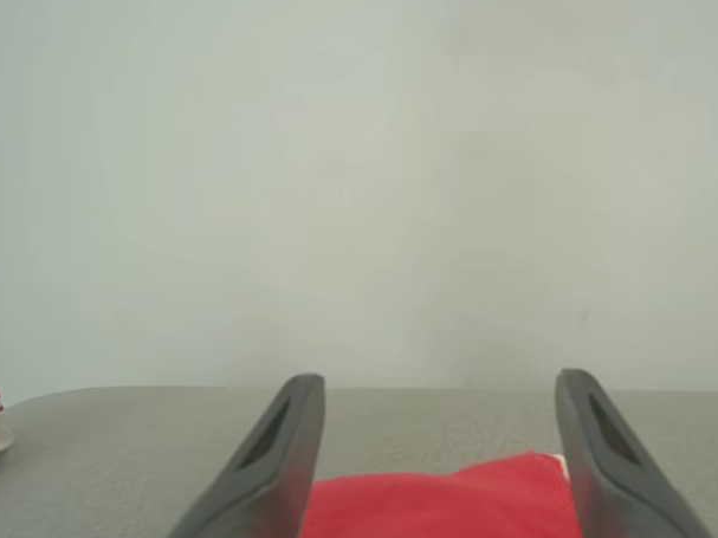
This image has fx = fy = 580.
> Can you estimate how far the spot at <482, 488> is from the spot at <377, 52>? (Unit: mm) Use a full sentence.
The vector from the spot at <377, 52> to the spot at <482, 488> has a length of 493 mm.
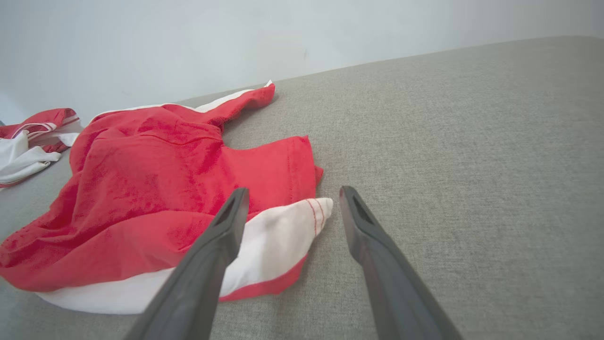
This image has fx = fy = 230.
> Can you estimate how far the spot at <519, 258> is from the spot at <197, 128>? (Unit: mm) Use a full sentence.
The vector from the spot at <197, 128> to the spot at <519, 258> has a length of 275 mm.
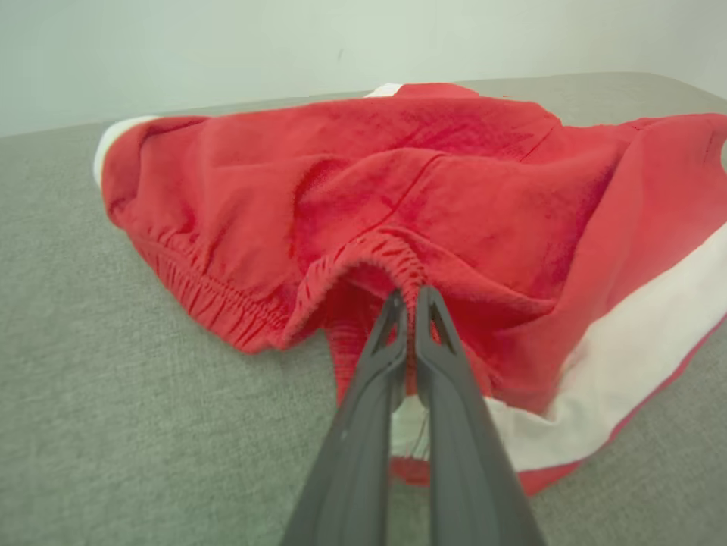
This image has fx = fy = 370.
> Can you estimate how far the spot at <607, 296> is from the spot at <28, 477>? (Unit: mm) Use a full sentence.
The vector from the spot at <28, 477> to the spot at <607, 296> has a length of 234 mm.
